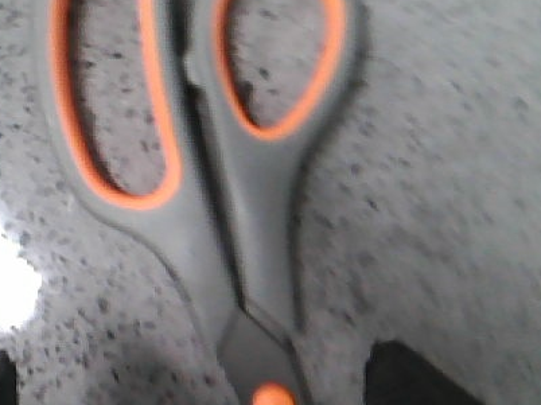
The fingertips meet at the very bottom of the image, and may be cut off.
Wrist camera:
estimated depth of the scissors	155 mm
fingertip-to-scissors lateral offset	3 mm to the right
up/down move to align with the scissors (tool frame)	16 mm up
